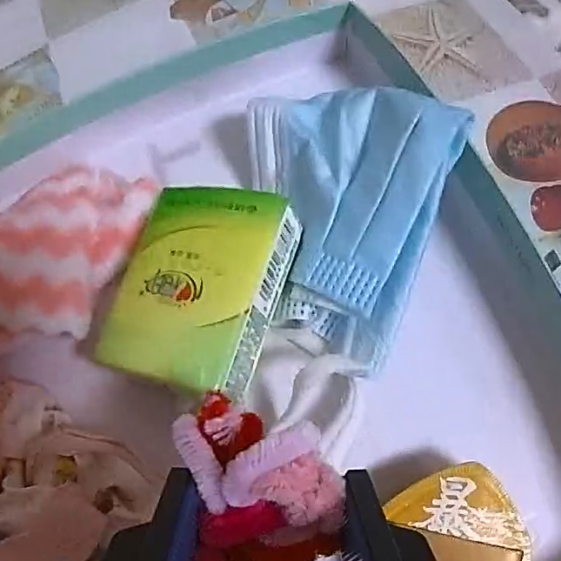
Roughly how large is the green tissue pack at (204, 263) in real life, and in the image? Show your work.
Actual size ≈ 6.4 cm
Endpoints: (162, 382), (232, 187)
Apparent size = sqrt((232 - 162)^2 + (382 - 187)^2) = 207 px
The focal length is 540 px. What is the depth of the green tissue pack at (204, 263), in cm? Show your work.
Distance from the camera = focal length * actual size / apparent size = 540 * 6.4 / 207 = 16.7 cm
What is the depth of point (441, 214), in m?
0.184
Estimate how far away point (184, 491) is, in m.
0.104
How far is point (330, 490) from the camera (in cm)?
10.7
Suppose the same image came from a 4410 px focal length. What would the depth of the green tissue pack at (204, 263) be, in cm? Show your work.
Distance from the camera = focal length * actual size / apparent size = 4410 * 6.4 / 207 = 136.3 cm
